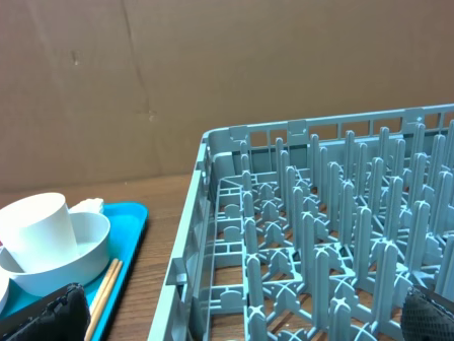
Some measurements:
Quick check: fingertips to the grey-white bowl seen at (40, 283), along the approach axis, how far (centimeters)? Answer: Estimated 19.2cm.
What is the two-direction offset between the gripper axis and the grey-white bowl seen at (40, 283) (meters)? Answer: Go 0.214m left and 0.167m down.
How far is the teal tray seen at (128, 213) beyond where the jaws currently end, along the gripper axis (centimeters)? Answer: Close to 36.5cm.
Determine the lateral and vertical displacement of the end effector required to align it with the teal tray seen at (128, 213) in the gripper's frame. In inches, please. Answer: You'd move 7.1in left and 7.2in down.
